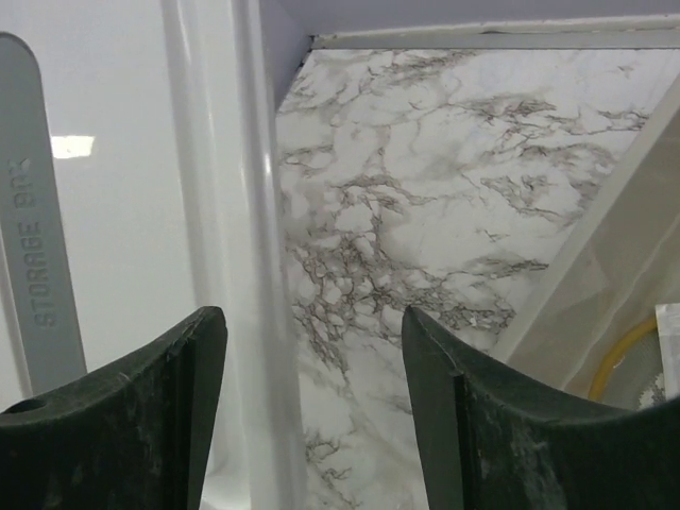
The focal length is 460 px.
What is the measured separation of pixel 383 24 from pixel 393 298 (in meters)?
0.425

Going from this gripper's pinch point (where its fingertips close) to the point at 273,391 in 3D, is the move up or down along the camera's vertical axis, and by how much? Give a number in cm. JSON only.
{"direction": "down", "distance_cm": 3.5}

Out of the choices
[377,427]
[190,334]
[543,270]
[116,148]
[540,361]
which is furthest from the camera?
[377,427]

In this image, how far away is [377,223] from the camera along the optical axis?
544mm

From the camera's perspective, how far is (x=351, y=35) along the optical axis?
28.46 inches

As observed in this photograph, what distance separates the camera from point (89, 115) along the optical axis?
0.178 meters

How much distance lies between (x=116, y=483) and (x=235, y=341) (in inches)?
4.36

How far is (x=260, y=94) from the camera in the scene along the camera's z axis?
172mm

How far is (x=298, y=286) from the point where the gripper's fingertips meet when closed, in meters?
0.431

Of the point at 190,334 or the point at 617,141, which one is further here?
the point at 617,141

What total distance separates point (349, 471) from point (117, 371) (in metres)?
0.406

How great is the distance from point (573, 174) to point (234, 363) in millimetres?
379

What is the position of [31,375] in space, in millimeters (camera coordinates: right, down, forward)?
(-139, 54, 202)

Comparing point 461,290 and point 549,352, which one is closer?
point 549,352

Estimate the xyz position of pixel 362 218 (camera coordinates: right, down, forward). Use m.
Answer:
(0.027, -0.044, 0.561)

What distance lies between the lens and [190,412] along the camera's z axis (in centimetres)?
10.6

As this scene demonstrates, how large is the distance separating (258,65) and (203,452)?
0.132m

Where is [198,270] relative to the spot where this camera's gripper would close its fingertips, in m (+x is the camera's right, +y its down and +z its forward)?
(-0.046, -0.014, 0.029)

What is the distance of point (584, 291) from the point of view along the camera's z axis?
11.27 inches

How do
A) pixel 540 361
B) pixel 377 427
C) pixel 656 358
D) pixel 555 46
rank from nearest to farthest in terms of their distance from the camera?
pixel 540 361 < pixel 656 358 < pixel 377 427 < pixel 555 46

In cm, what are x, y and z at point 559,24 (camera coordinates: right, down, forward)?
(23.9, -25.1, 50.5)

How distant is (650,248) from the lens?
32.3 centimetres

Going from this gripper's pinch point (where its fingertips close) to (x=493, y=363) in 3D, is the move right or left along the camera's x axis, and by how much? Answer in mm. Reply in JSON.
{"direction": "right", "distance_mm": 41}

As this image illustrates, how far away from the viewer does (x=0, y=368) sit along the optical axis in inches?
8.02

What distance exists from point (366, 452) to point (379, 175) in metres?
0.315

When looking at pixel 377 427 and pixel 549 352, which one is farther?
pixel 377 427

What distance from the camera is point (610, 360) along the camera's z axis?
342mm
